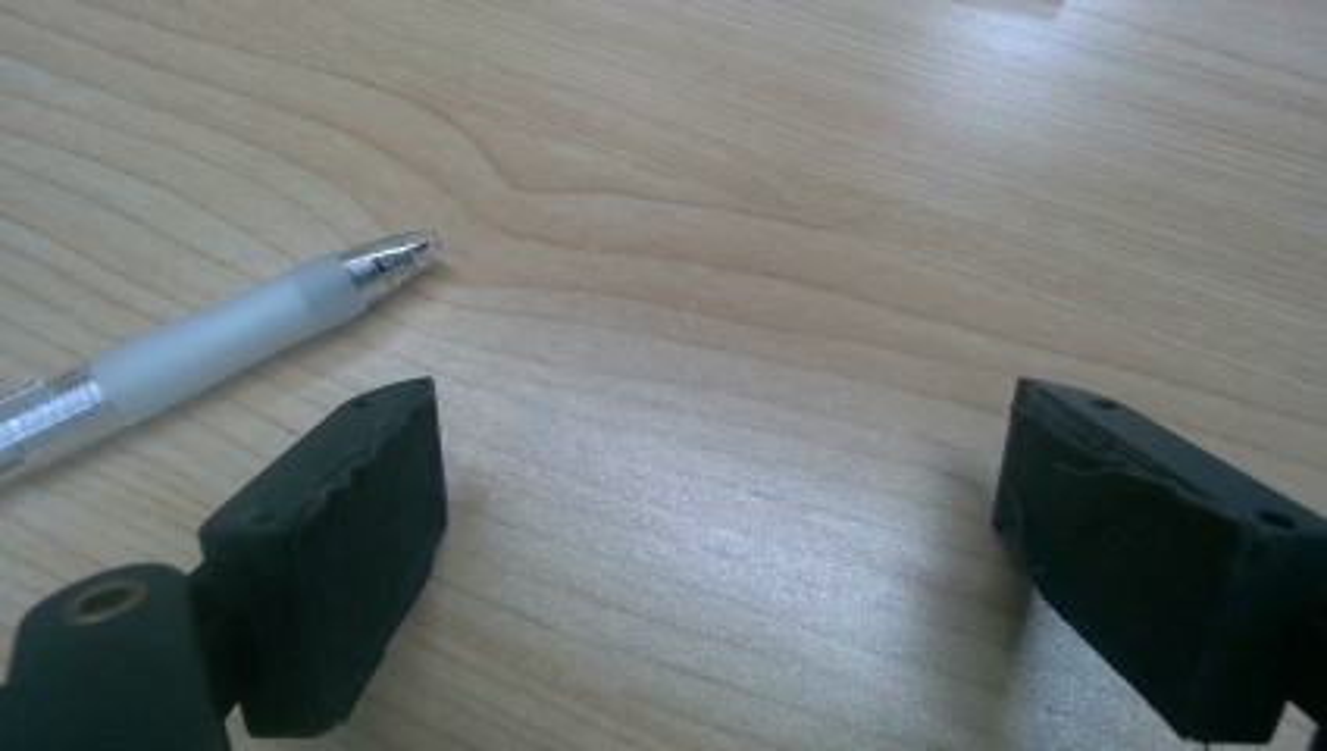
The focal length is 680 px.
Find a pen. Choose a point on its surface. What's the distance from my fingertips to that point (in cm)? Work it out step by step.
Where the fingertips would meet: at (716, 414), depth ≈ 11.2 cm
Pen: at (76, 408), depth ≈ 10.1 cm
Forward = object depth - fingertip depth = 10.1 - 11.2 = -1.1 cm
Right of the fingertips ≈ -9.7 cm
Down from the fingertips ≈ -0.1 cm
Total distance = sqrt(forward^2 + right^2 + down^2) = sqrt((-1.1)^2 + (-9.7)^2 + (-0.1)^2) = 9.8 cm
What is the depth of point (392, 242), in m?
0.117
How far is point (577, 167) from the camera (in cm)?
13.6
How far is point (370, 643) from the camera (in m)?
0.070
